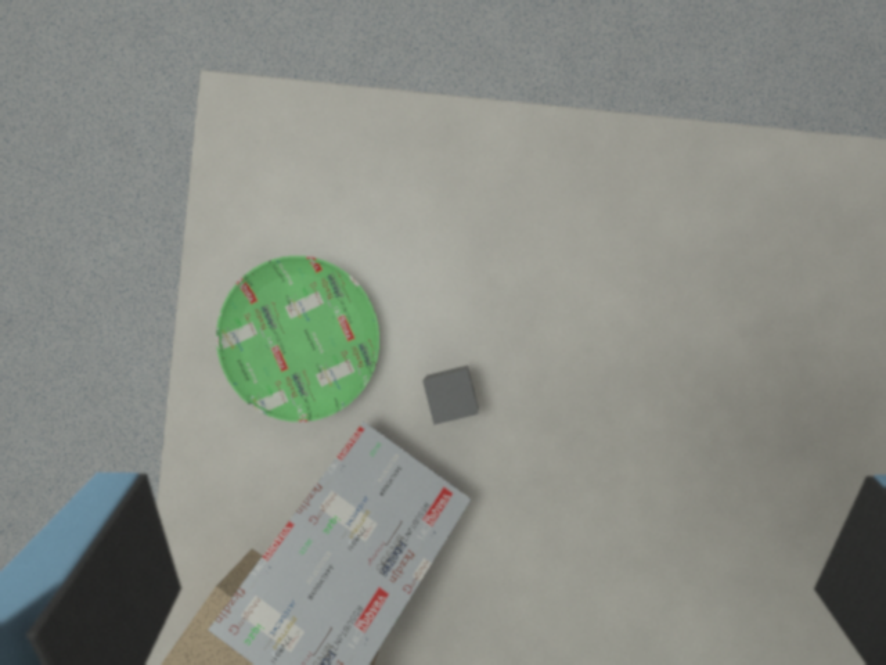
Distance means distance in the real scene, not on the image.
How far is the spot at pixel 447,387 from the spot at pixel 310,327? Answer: 0.129 m.
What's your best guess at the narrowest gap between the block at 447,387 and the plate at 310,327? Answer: 0.041 m.
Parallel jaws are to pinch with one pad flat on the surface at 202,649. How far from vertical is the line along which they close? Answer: 0°.
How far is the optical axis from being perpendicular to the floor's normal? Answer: 86°.
